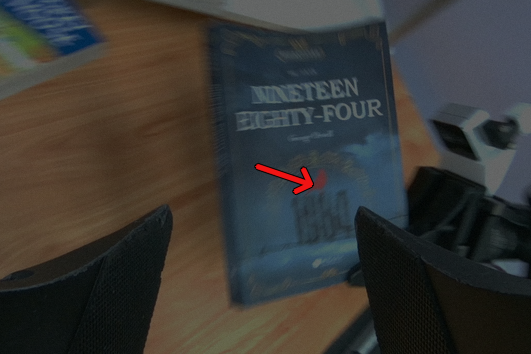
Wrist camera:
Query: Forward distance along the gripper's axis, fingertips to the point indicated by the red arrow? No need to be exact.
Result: I'd say 8 cm.
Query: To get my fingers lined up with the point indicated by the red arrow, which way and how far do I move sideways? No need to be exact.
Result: Close to 3 cm to the right.
